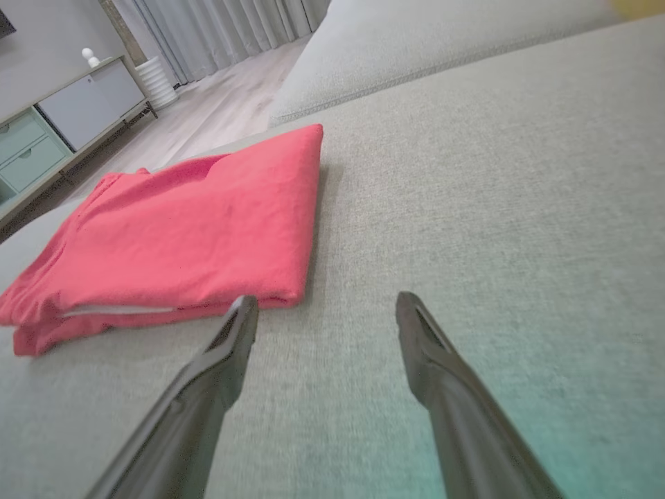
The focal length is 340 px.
* **distance camera to the spot at x=395, y=100:** 12.6 inches
* **the spot at x=397, y=154 depth from viewpoint:** 9.3 inches
* **direct distance the garment at x=175, y=235–the spot at x=318, y=233:** 3.3 inches
* **the garment at x=175, y=235 depth from viewpoint:** 7.8 inches
* **distance between the spot at x=1, y=91 and the spot at x=25, y=278:** 107.2 inches
* **spatial distance the spot at x=397, y=154 to the spot at x=395, y=100:** 4.4 inches
* **distance the spot at x=484, y=48 to the spot at x=57, y=264:** 21.6 inches
* **farthest of the spot at x=25, y=278 and the spot at x=484, y=48:** the spot at x=484, y=48
